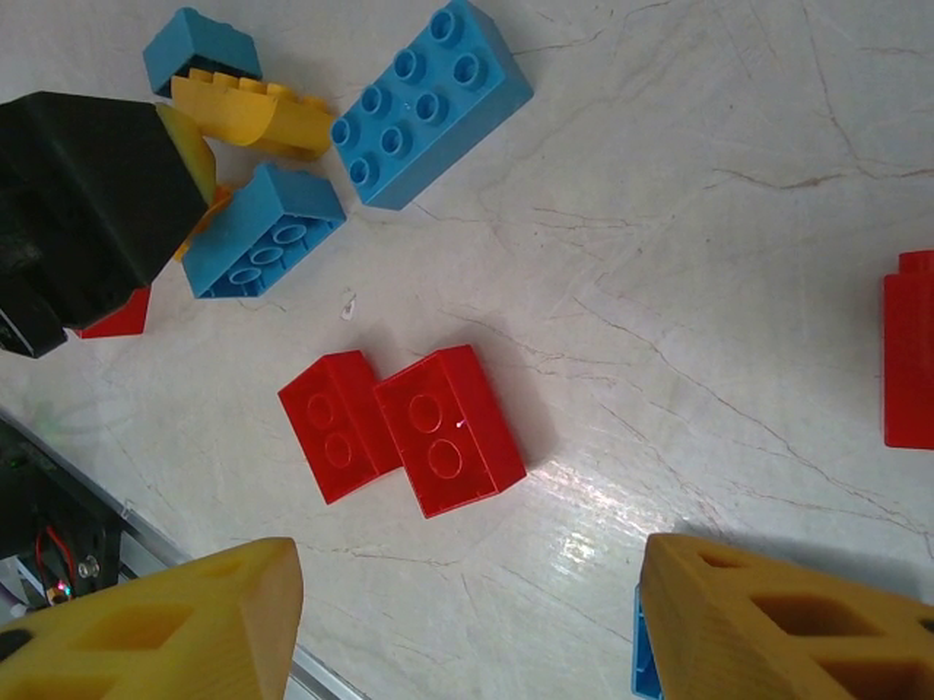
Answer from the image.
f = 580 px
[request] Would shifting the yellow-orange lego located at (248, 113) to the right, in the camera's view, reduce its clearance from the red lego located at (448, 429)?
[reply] yes
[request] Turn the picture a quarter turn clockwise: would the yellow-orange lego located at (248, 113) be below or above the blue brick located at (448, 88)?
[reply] above
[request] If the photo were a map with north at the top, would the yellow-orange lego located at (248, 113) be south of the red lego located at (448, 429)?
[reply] no
